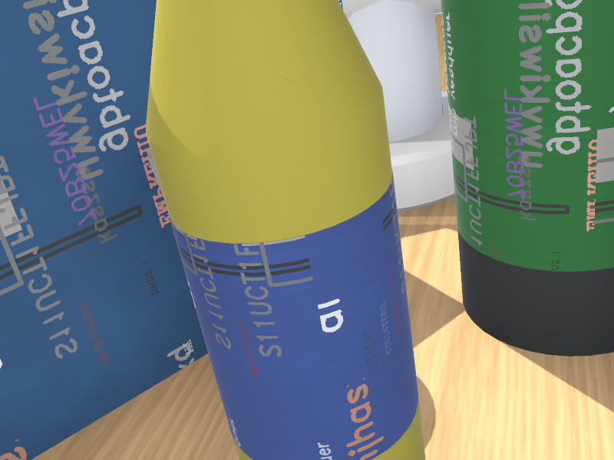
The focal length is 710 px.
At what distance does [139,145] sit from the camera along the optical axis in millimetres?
271

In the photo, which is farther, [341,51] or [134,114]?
[134,114]

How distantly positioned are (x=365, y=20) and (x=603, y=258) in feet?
0.64

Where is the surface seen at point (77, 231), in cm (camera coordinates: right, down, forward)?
(-8.6, 0.0, 26.5)

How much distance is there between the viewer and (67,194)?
0.26 meters

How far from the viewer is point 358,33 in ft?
1.28

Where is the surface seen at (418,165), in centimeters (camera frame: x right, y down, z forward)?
(6.3, -3.6, 39.7)

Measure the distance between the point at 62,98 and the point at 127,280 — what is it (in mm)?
77

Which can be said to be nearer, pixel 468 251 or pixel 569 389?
pixel 569 389

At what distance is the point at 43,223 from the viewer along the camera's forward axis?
255 mm

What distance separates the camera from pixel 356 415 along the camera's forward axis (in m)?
0.19

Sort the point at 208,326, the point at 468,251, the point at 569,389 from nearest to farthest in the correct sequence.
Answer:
the point at 208,326
the point at 569,389
the point at 468,251

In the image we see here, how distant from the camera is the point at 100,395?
0.29 metres

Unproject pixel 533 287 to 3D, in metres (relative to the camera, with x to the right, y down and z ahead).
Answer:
(0.087, 0.022, 0.272)

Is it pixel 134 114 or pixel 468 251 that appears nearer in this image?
pixel 134 114

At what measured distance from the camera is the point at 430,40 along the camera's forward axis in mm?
407

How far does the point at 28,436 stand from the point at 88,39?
0.15 m

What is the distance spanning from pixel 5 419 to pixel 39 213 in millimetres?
81

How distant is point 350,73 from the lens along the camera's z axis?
0.16m

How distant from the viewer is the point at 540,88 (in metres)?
0.23

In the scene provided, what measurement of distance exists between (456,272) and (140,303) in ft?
0.50

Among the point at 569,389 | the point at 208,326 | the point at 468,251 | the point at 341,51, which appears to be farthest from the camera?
the point at 468,251

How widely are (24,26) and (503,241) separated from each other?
0.614 feet
